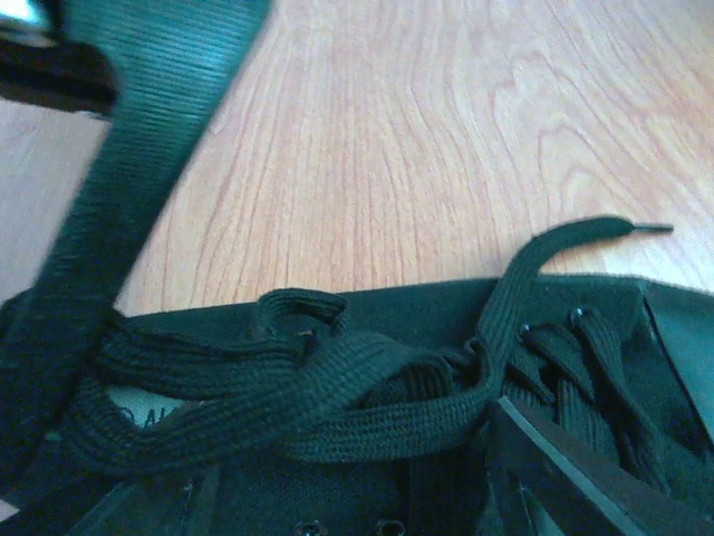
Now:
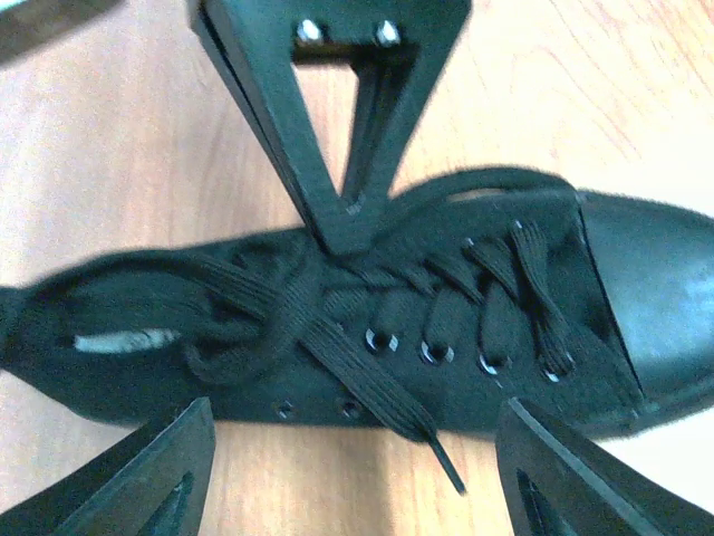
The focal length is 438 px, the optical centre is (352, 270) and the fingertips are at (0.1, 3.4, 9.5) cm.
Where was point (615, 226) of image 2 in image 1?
[685, 321]
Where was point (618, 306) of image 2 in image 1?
[708, 418]
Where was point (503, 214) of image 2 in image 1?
[557, 299]
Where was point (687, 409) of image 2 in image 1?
out of view
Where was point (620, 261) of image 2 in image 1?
[700, 363]
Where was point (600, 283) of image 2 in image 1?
[684, 389]
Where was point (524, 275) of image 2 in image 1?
[601, 375]
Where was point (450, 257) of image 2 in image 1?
[510, 346]
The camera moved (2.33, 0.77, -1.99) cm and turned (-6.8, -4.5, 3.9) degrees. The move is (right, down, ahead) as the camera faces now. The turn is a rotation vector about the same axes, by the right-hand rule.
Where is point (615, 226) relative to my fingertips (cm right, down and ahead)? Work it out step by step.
Match in image 1: (685, 321)
Lens distortion: small
With the camera's turn undone = (685, 321) rotated by (6.8, 4.5, -3.9) degrees = (743, 245)
Shift in x = 743 − 615 = 128 px
Pixels from centre = 743 − 352 = 391 px
Depth = (focal length × move right − pixels from centre × move ahead) / shift = (438 × 2.33 − 391 × (-1.99)) / 128 = (1020.54 − (-778.09)) / 128 = 1798.63 / 128 = 14.1 cm
Right of the camera = (x − centre x) × depth / focal length = (615 − 352) × 14.1 / 438 = 8.5 cm
Down from the camera = (y − centre y) × depth / focal length = (226 − 270) × 14.1 / 438 = -1.4 cm
From the fingertips = (right, down, depth) − fingertips = (8.5, -1.4, 14.1) − (0.1, 3.4, 9.5) = (8.4, -4.8, 4.6) cm
Between the fingers? no
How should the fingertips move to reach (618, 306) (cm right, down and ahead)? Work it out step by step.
Match in image 1: (708, 418)
Lens distortion: small
With the camera's turn undone = (708, 418) rotated by (6.8, 4.5, -3.9) degrees = (765, 344)
Shift in x = 765 − 618 = 147 px
Pixels from centre = 765 − 352 = 413 px
Depth = (focal length × move right − pixels from centre × move ahead) / shift = (438 × 2.33 − 413 × (-1.99)) / 147 = (1020.54 − (-821.87)) / 147 = 1842.41 / 147 = 12.5 cm
Right of the camera = (x − centre x) × depth / focal length = (618 − 352) × 12.5 / 438 = 7.6 cm
Down from the camera = (y − centre y) × depth / focal length = (306 − 270) × 12.5 / 438 = 1.0 cm
From the fingertips = (right, down, depth) − fingertips = (7.6, 1.0, 12.5) − (0.1, 3.4, 9.5) = (7.5, -2.4, 3.0) cm
Between the fingers? no
